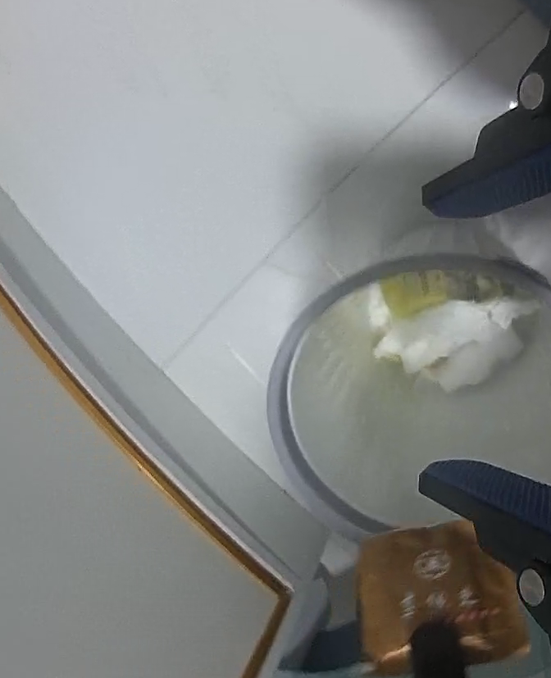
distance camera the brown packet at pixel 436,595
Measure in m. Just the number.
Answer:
0.17
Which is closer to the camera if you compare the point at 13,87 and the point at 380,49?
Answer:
point at 380,49
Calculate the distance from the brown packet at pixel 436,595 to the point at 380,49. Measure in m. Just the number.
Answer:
0.43
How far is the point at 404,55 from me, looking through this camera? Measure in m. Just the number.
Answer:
0.40
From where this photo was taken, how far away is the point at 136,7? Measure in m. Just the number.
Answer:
0.45
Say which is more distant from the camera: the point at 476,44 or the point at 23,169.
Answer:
point at 23,169
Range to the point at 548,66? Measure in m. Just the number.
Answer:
0.07
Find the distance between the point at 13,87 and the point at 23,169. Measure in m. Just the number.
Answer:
0.11
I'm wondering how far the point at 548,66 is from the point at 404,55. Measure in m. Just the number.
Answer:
0.39
